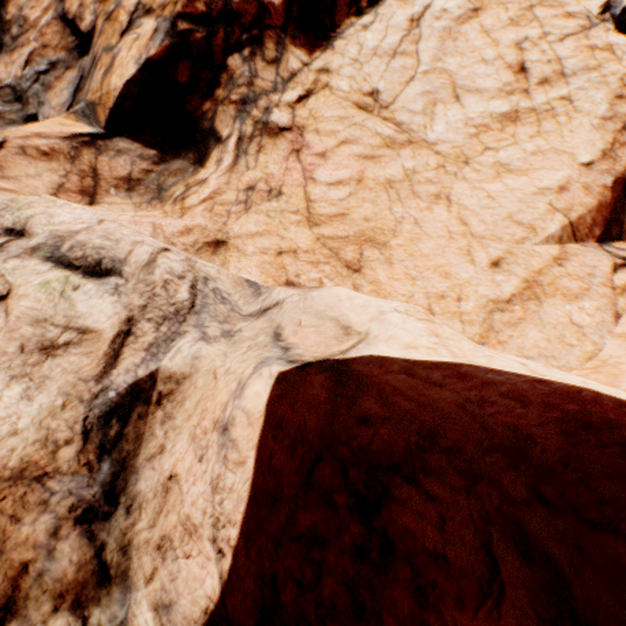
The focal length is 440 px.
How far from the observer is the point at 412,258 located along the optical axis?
10.1 metres

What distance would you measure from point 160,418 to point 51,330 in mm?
1402

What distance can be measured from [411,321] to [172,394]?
2030 millimetres

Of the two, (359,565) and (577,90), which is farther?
(577,90)

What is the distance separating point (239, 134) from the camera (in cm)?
1199

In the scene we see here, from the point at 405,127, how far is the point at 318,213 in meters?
4.62

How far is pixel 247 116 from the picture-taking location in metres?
12.1

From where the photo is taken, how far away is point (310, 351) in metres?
3.12

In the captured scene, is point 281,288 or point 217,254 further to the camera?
point 217,254

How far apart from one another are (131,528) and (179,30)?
1327 centimetres

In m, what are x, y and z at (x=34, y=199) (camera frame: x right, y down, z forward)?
(-4.06, -1.65, 5.98)

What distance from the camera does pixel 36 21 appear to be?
15.0m

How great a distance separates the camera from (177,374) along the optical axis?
3.64 meters

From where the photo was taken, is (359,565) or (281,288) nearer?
(359,565)

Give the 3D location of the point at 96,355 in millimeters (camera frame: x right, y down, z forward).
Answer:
(-1914, 372, 3663)

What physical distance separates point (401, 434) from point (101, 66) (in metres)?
15.0

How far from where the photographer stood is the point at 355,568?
188 cm

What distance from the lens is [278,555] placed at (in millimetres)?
2204

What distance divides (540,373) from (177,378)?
8.69ft

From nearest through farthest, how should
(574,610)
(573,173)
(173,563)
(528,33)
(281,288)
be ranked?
(574,610) → (173,563) → (281,288) → (573,173) → (528,33)

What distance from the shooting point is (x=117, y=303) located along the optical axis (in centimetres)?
399

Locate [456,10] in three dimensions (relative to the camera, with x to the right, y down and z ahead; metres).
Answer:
(4.62, -9.93, 14.89)

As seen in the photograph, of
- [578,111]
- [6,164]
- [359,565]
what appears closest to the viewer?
[359,565]
